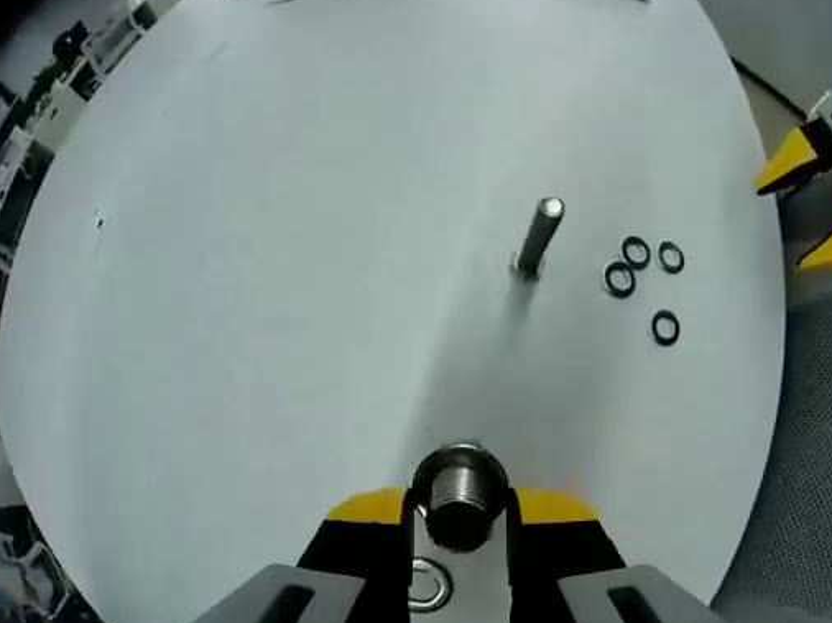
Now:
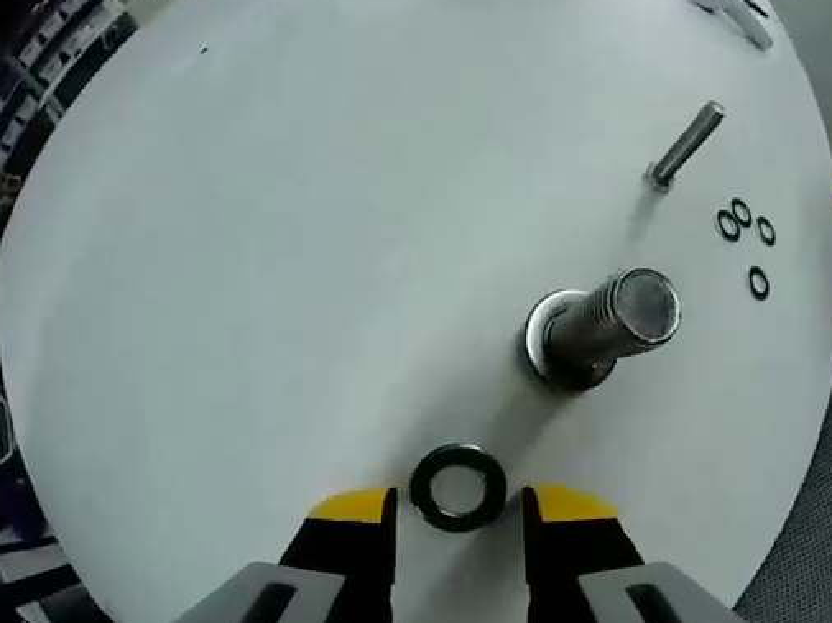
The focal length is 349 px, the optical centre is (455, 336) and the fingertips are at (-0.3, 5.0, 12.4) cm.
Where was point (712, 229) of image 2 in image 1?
[601, 292]
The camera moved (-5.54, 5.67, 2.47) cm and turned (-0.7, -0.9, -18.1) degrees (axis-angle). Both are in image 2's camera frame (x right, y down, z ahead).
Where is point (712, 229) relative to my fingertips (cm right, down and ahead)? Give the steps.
Match in image 1: (601, 292)
Lens distortion: too large to triangulate
Estimated depth ≈ 14.3 cm
Right of the camera ≈ 13.8 cm
Down from the camera ≈ -5.7 cm
Offset = (right, down, depth) − fingertips = (13.8, -5.7, 14.3) − (-0.3, 5.0, 12.4) = (14.1, -10.7, 1.9) cm
Would closing now pinch that exact spot? no
